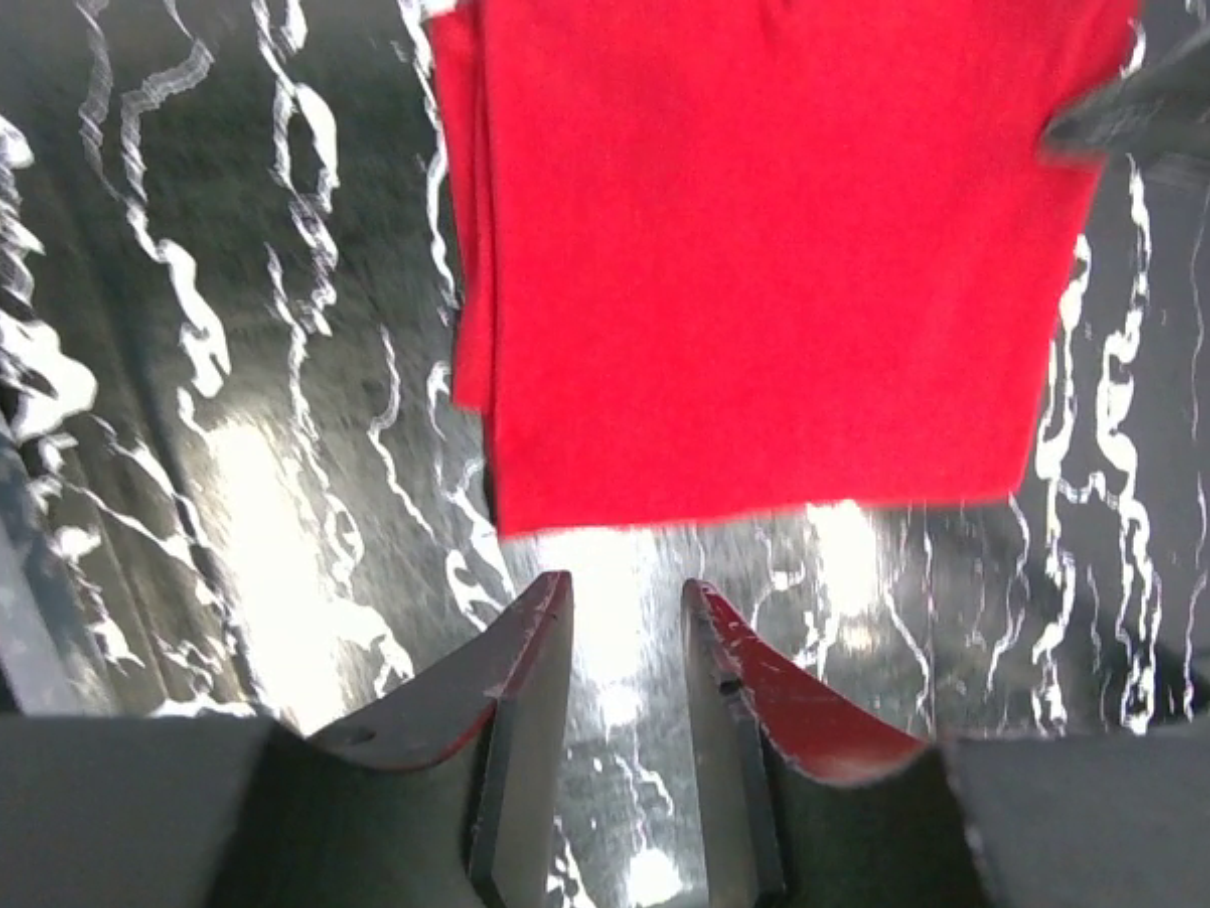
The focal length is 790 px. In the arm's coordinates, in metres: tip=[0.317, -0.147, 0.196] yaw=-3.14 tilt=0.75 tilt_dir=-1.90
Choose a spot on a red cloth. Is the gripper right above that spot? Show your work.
Red cloth: pixel (766, 230)
Spot straight below the gripper: (503, 467)
Offset right in the picture ~ 0.106 m
Offset up in the picture ~ 0.097 m
Picture right, in the arm's axes = (cos(yaw), sin(yaw)) = (cos(-3.14), sin(-3.14)) = (-1.000, -0.002)
Picture up, in the arm's axes = (-sin(yaw), cos(yaw)) = (0.002, -1.000)
Move = offset right * picture right + offset up * picture up = 0.106 * (-1.000, -0.002) + 0.097 * (0.002, -1.000) = (-0.106, -0.097) m
Target = tip + move = (0.317, -0.147) + (-0.106, -0.097) = (0.211, -0.244) m
Distance to move = sqrt((-0.106)**2 + (-0.097)**2) = 0.144 m
Lined up (within 0.02 m)? 0.144 >= 0.02, so no
